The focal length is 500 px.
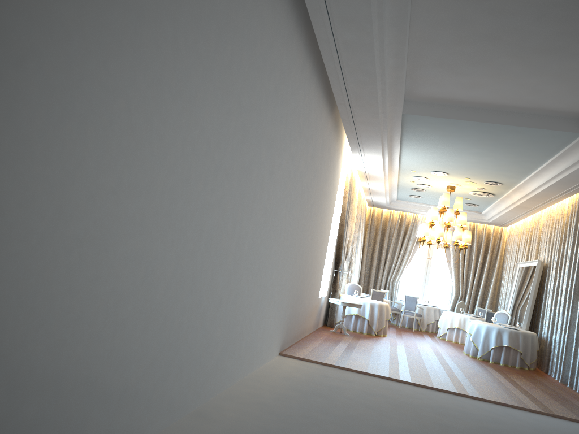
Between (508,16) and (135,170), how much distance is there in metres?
4.75

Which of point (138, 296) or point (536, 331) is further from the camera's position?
point (536, 331)

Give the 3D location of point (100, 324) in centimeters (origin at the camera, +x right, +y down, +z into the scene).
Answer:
(-105, 60, 279)

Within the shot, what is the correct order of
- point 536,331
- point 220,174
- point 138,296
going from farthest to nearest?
point 536,331, point 220,174, point 138,296

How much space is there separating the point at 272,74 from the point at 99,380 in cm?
345

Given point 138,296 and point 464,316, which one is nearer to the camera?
point 138,296

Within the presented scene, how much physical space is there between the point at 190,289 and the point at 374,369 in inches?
192

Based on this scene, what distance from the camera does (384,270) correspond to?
18.5 m

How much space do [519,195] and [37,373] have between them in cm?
1292

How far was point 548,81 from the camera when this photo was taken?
7034 mm

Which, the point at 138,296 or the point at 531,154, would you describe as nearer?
the point at 138,296

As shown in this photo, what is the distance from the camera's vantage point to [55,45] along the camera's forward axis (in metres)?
2.11

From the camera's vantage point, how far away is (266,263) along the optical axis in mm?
6182

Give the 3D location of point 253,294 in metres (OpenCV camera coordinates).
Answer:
(-0.42, 0.90, 5.79)

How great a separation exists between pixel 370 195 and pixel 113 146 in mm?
14286

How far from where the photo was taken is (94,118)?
2.45 meters

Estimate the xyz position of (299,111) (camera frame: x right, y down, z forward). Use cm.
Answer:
(14, -140, 662)

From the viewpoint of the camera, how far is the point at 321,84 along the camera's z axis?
7735 millimetres

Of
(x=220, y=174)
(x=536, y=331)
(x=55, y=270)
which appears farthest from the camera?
(x=536, y=331)

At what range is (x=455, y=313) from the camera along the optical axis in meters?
14.9

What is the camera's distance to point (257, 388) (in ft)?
18.4

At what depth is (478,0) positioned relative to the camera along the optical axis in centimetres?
543

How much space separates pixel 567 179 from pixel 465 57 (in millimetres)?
4829
